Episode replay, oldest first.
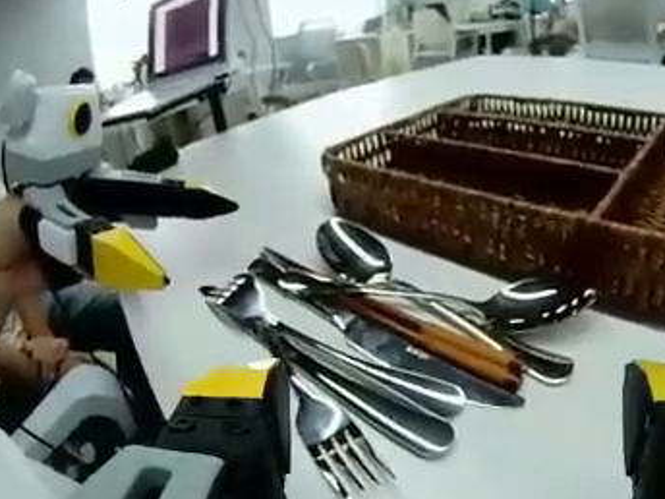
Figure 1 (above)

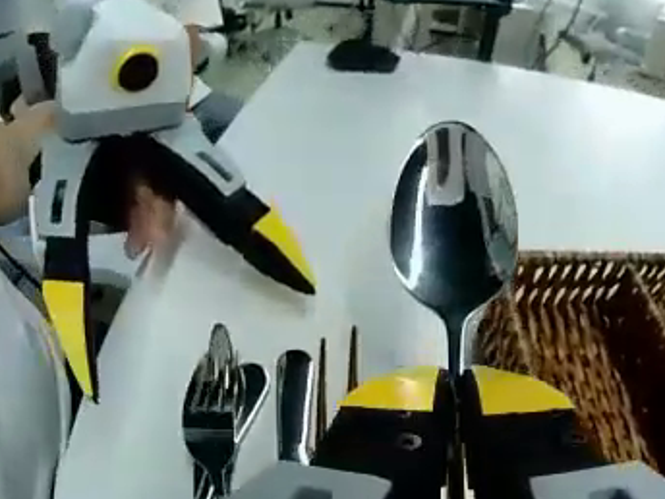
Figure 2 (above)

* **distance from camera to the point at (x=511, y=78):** 21.6 inches.
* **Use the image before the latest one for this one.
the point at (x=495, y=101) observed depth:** 17.5 inches.
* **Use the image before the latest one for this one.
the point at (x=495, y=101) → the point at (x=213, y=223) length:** 14.0 inches.
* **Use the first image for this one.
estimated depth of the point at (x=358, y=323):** 9.4 inches.
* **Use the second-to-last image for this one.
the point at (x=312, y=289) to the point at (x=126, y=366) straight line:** 5.8 inches.
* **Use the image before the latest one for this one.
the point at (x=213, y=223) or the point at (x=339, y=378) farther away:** The point at (x=213, y=223).
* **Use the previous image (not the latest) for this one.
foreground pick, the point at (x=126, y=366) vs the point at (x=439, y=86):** The point at (x=126, y=366).
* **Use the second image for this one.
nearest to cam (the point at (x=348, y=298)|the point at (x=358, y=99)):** The point at (x=348, y=298).
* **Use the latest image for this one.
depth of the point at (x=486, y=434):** 2.9 inches.
